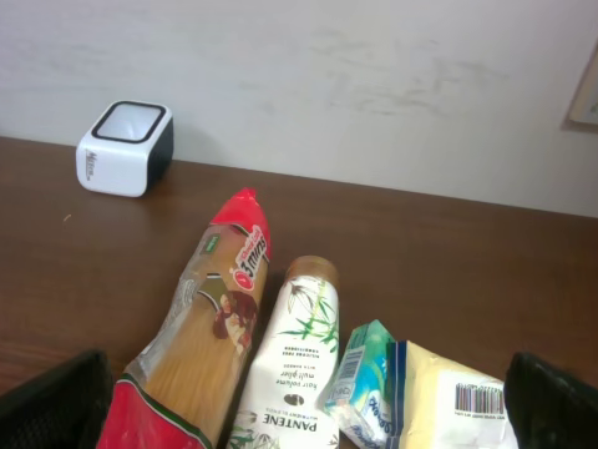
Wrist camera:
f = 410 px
Q: Before approaching the bottle, how far must I move horizontally and vertically to be lined up? Round it.
A: 1 cm left and 14 cm down.
Q: From the wrist camera, does the teal packet @ x=355, y=405 show up left or right of the gripper?
A: Right.
Q: In gripper-forward terms, how far away is the teal packet @ x=355, y=405 from the tips? Round it.
A: Approximately 10 cm.
Q: Compute the x-y correction (tool frame, no approach) needed to point the gripper at the pasta packet @ x=176, y=386. Round it.
A: 7 cm left and 10 cm down.
Q: What is the projected distance from the fingertips to the pasta packet @ x=176, y=386 along the approach direction? Round it.
A: Approximately 9 cm.
